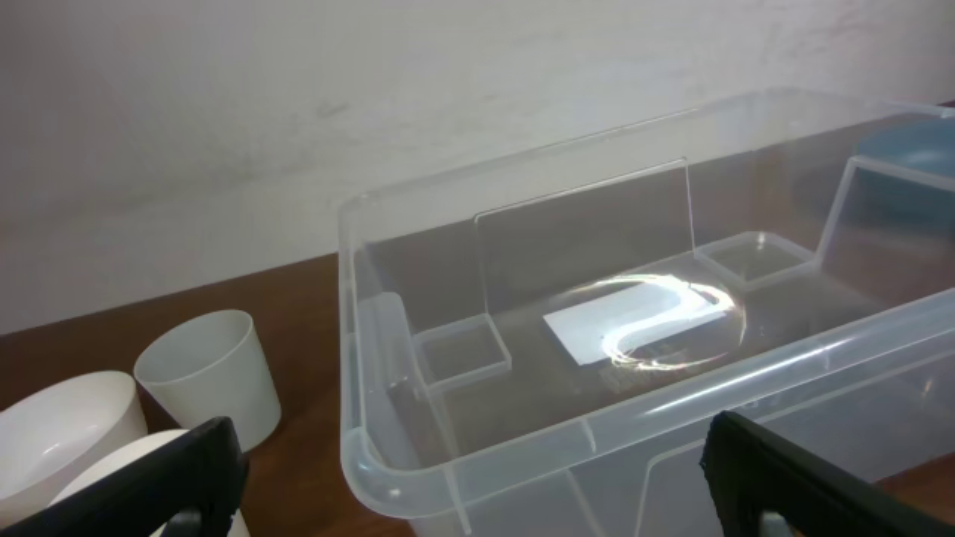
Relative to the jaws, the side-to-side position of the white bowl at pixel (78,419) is 12.3 inches left.
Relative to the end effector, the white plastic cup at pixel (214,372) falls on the left.
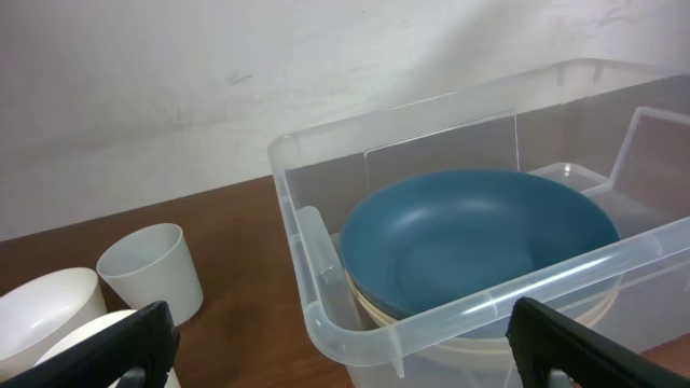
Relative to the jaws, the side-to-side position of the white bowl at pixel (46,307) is 12.5 inches left.
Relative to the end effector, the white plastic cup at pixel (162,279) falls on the left.
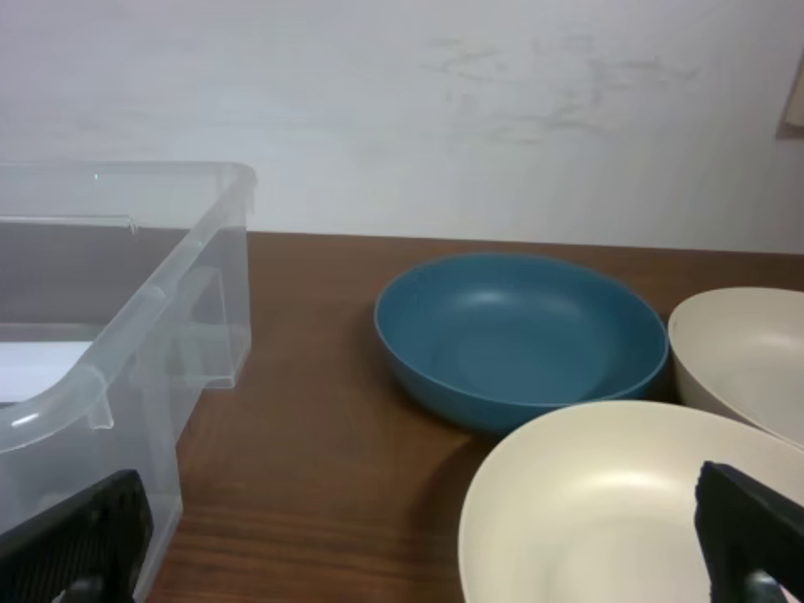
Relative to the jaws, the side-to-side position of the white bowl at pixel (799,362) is 11.7 inches right.
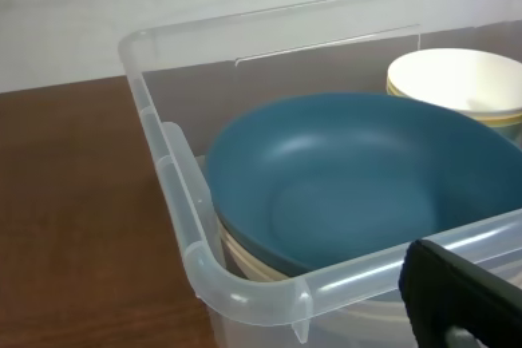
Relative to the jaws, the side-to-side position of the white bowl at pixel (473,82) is 10.1 inches right.
